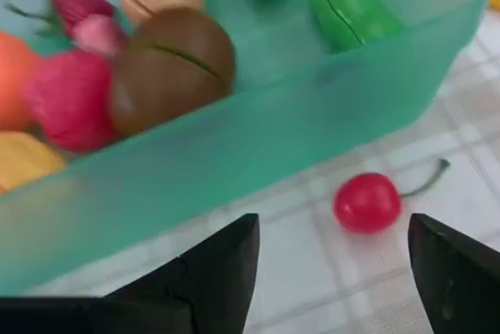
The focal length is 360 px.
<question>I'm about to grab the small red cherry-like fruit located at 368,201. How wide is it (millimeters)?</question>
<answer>25</answer>
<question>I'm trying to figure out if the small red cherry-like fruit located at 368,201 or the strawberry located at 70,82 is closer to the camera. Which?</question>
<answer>small red cherry-like fruit</answer>
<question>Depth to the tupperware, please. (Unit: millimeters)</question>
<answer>118</answer>
